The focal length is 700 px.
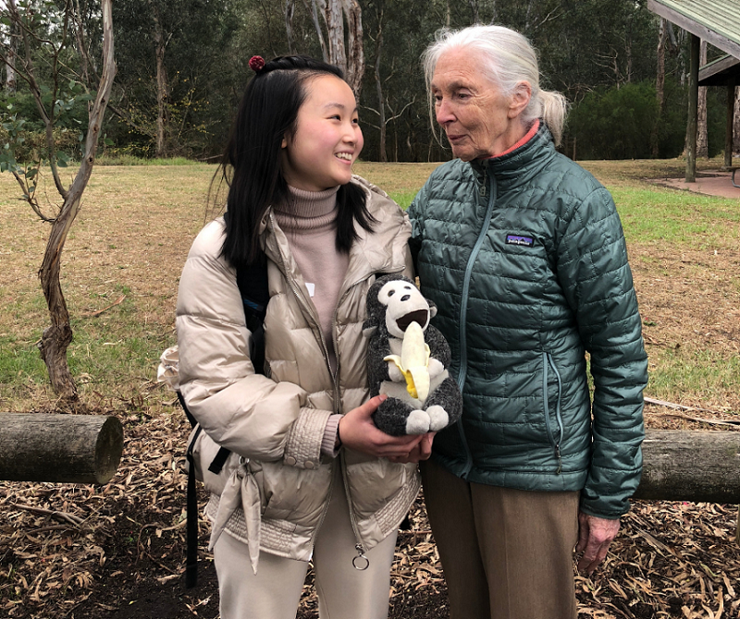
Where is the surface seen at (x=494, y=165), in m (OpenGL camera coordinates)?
(0.33, 0.38, -1.87)

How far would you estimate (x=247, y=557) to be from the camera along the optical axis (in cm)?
191

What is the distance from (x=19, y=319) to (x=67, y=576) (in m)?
3.96

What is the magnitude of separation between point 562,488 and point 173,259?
736 cm

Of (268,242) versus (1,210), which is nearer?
(268,242)

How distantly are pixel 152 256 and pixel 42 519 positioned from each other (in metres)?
5.55

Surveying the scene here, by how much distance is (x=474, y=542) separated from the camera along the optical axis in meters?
2.13

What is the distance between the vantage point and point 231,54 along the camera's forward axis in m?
31.9

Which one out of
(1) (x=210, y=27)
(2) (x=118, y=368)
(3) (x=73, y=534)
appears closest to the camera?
(3) (x=73, y=534)

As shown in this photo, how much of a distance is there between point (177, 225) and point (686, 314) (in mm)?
7172

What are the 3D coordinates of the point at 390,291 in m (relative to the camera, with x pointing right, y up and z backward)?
(0.05, 0.04, -1.74)

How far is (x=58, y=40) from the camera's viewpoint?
432 cm

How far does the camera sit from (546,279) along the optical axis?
1823 millimetres

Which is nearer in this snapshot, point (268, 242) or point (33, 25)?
point (268, 242)

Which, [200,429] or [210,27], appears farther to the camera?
[210,27]

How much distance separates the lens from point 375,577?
2062 mm

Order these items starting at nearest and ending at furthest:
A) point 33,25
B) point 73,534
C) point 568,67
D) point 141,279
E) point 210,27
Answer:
point 73,534 < point 33,25 < point 141,279 < point 210,27 < point 568,67

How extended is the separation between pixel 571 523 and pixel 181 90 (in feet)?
102

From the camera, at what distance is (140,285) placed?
7438 millimetres

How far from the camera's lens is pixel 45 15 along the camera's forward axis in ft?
13.4

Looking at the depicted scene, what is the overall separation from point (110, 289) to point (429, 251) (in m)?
6.03

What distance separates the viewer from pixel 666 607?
2.83 metres

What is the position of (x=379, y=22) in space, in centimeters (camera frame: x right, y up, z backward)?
(42, 1240, -3022)
